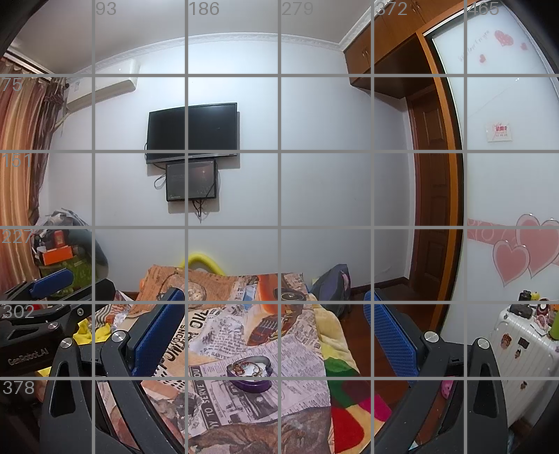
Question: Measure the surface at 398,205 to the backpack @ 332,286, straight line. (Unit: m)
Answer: That's roughly 1.10 metres.

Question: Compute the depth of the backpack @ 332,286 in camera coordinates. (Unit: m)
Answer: That's 1.60 metres.

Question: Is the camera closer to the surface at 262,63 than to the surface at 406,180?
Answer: Yes.

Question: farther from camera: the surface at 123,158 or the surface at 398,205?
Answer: The surface at 398,205 is the more distant one.

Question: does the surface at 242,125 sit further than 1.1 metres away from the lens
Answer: Yes.

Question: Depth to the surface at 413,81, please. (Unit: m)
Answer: Close to 1.28 metres.

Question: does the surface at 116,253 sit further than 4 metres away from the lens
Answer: No.

